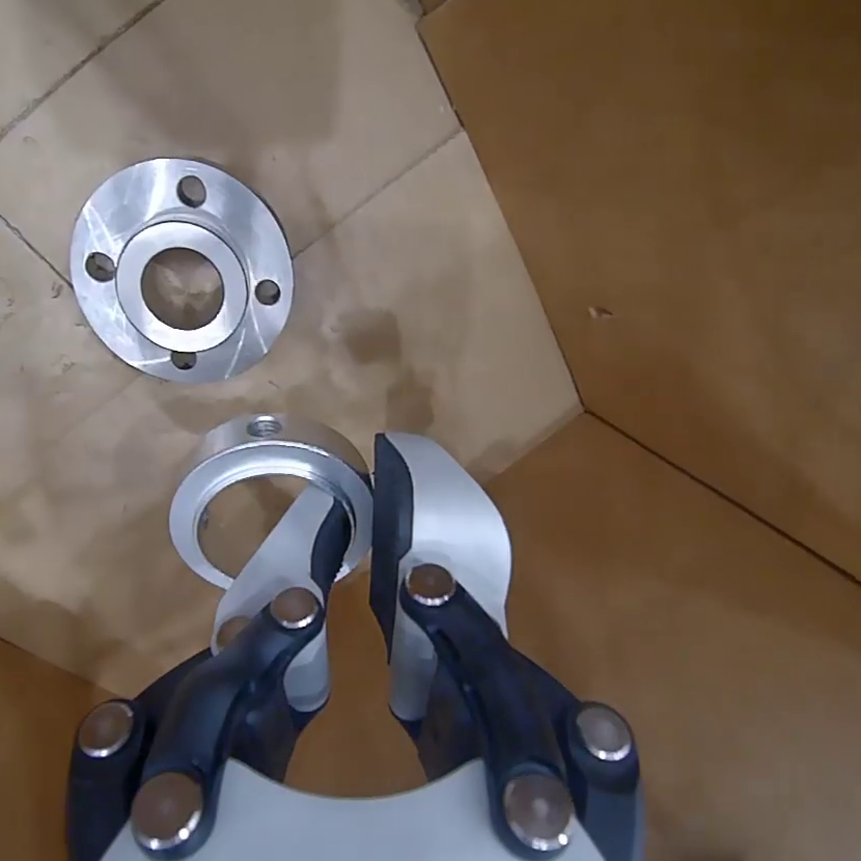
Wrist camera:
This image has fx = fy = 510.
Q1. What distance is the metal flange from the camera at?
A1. 5.3 in.

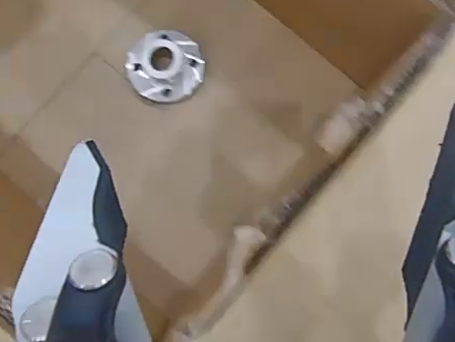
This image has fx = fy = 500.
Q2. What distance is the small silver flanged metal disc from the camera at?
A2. 14.7 in.

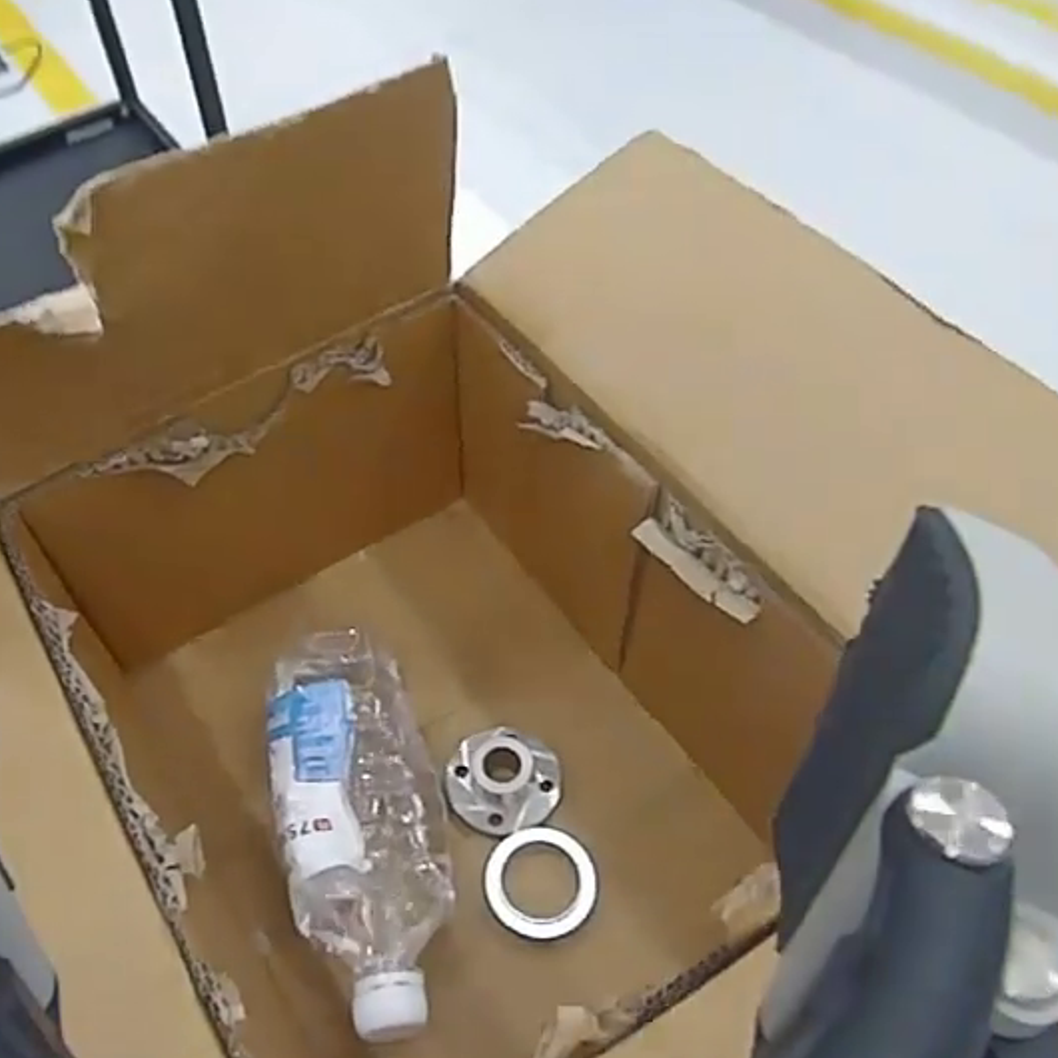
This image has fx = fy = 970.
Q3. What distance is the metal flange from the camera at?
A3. 18.1 in.

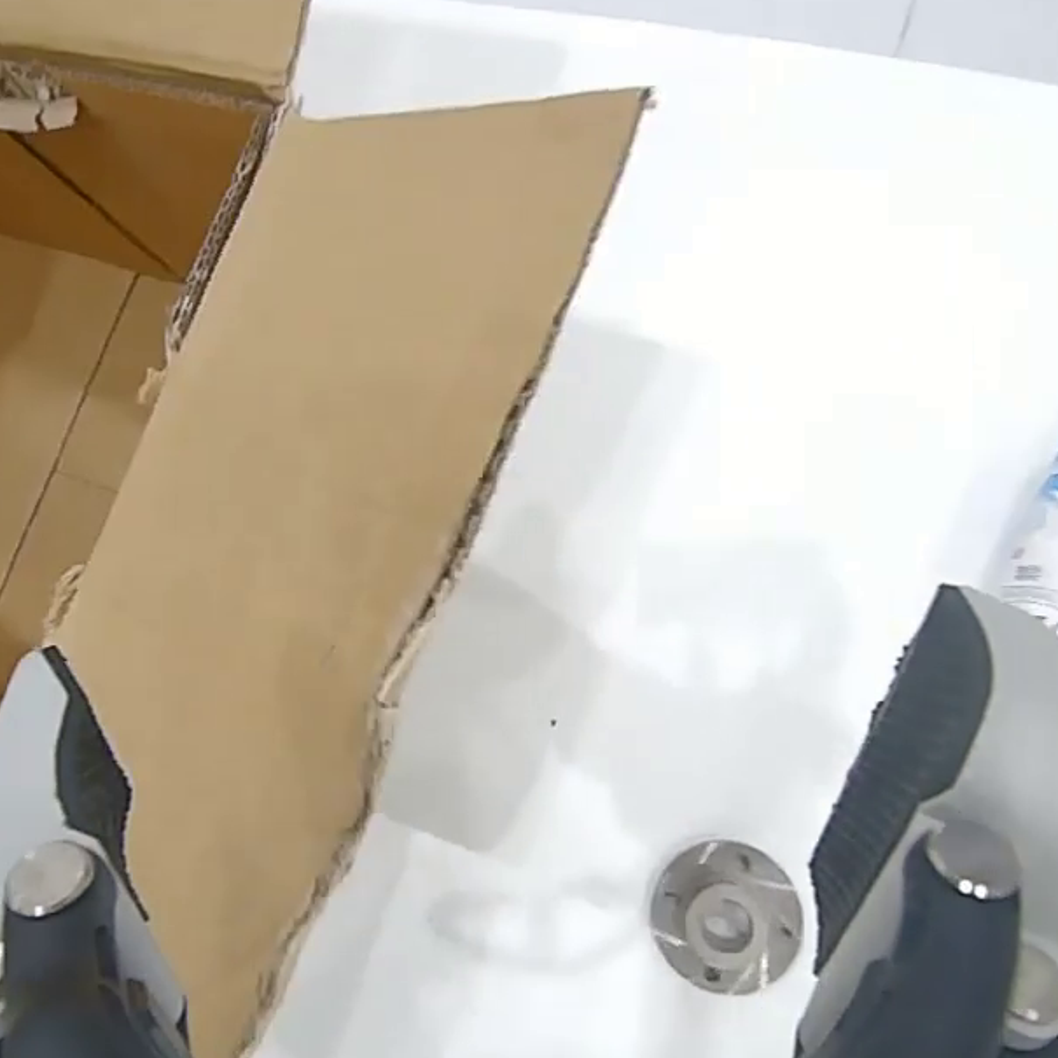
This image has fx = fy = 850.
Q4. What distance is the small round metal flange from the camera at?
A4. 12.5 in.

